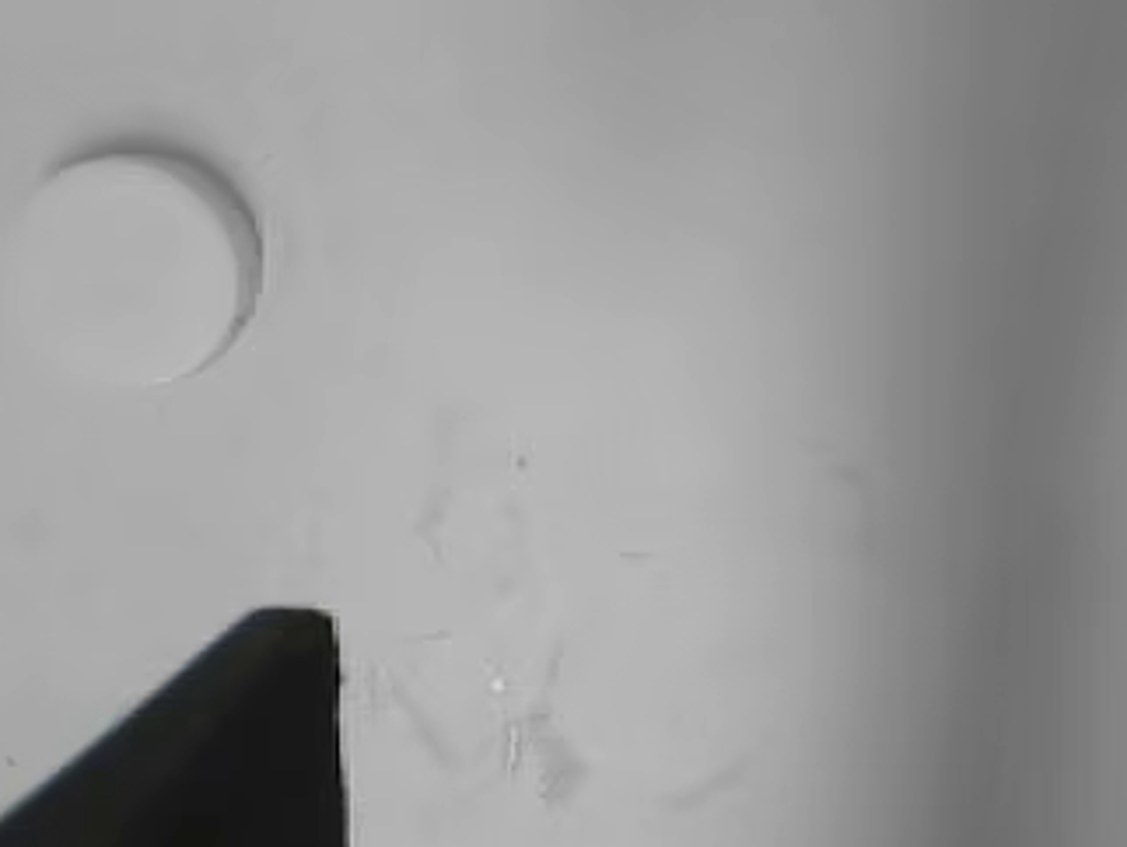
What would you say the width of the cap is? Reply in plain English. -> From the image, the width of the cap is estimated at 4.2 cm.
